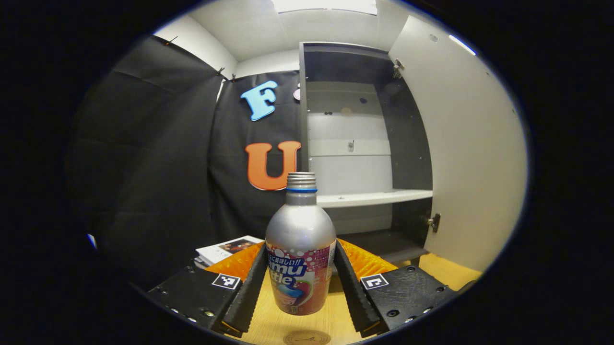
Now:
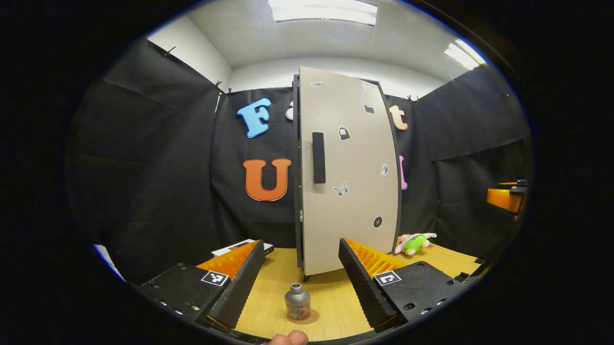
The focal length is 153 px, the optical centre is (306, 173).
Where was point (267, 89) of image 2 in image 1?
[273, 73]
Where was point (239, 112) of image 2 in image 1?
[242, 95]
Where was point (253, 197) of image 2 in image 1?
[255, 185]
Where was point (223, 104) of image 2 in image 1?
[226, 90]
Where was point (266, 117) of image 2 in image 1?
[272, 98]
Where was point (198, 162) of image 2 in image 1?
[195, 147]
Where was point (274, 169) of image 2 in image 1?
[281, 153]
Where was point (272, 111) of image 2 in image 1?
[278, 93]
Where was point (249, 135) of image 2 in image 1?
[253, 118]
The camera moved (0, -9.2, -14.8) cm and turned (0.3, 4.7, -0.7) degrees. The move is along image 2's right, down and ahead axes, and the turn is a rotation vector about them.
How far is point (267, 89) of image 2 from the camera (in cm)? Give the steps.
Match in image 1: (273, 73)
Lens distortion: too large to triangulate
Estimated depth ≈ 105.2 cm
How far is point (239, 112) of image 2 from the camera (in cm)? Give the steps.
Match in image 1: (242, 95)
Lens distortion: too large to triangulate
Estimated depth ≈ 98.1 cm
